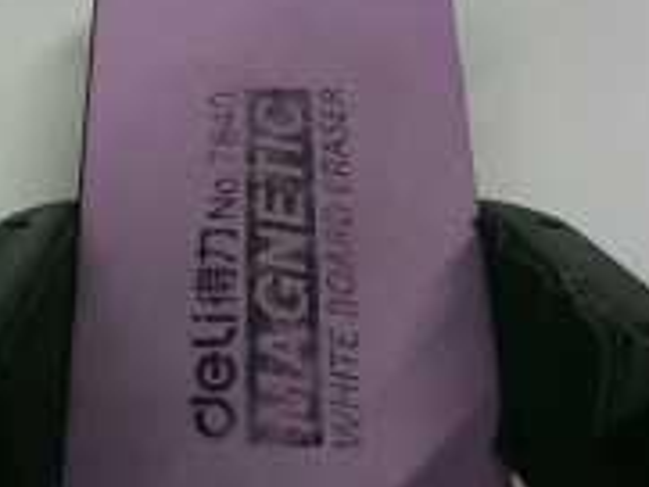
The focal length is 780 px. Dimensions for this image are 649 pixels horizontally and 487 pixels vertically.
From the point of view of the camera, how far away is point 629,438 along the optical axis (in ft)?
0.234

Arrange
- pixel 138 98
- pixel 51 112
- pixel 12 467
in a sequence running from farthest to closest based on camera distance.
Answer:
pixel 51 112
pixel 138 98
pixel 12 467

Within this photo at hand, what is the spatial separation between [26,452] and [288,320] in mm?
30

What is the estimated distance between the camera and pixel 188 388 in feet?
0.266

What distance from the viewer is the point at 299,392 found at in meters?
0.082

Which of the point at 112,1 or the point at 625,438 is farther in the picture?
the point at 112,1

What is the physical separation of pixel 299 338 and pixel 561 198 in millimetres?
67

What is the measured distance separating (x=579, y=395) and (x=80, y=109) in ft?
0.314

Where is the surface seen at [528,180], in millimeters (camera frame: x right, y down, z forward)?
(33, -10, 135)

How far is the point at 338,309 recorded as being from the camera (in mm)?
86

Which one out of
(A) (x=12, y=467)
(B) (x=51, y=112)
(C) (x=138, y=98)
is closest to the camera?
(A) (x=12, y=467)

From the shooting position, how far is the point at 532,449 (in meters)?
0.080

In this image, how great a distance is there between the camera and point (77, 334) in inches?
3.23

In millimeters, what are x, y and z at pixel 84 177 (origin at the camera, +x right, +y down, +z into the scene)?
(-28, -8, 89)

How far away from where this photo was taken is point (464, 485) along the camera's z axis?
0.082 meters

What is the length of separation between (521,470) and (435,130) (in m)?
0.039

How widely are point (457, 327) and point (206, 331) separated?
0.027 m

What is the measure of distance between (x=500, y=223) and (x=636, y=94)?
2.58 inches

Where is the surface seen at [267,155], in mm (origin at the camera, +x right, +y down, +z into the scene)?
(-7, -10, 92)

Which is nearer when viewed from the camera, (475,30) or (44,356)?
(44,356)

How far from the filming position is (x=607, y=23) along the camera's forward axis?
0.485 feet

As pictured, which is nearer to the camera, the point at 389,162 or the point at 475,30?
the point at 389,162

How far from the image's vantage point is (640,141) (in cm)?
13.9
